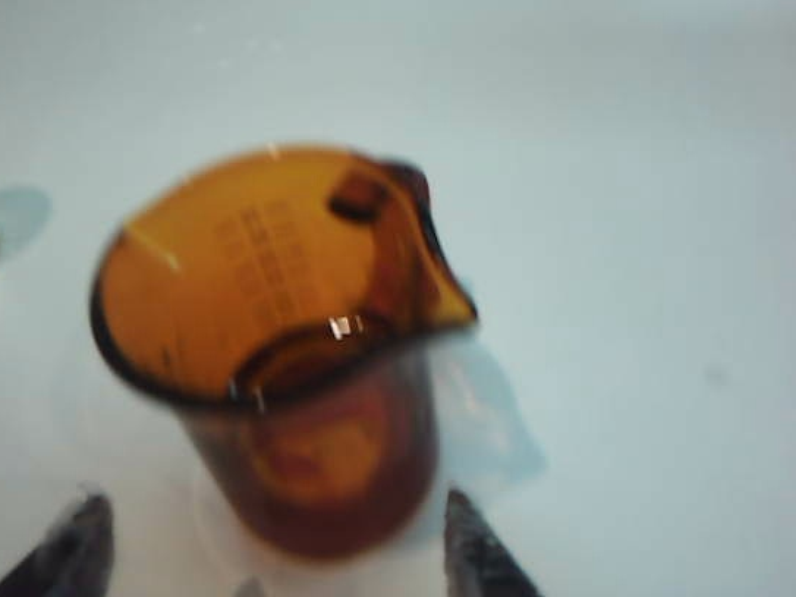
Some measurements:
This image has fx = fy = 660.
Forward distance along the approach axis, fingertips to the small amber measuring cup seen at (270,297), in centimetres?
6.2 centimetres.

